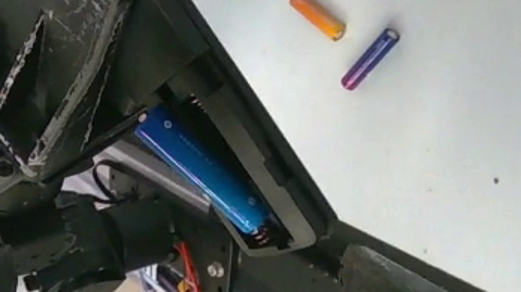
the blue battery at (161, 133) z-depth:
15.5 cm
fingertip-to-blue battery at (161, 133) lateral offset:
left by 0.4 cm
